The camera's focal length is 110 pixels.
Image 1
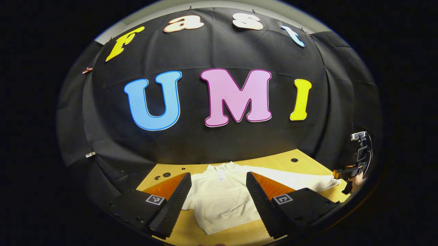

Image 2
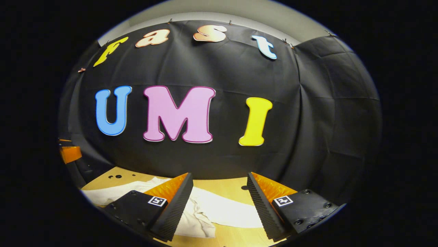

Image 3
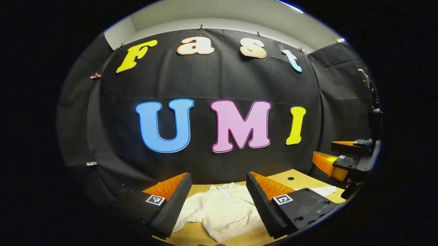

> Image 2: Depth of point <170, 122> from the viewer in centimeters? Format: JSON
{"result_cm": 49.3}
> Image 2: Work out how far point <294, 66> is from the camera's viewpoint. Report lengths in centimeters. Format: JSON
{"result_cm": 63.1}
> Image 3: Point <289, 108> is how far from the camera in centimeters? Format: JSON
{"result_cm": 59.0}
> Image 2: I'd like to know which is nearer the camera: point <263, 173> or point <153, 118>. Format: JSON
{"result": "point <153, 118>"}
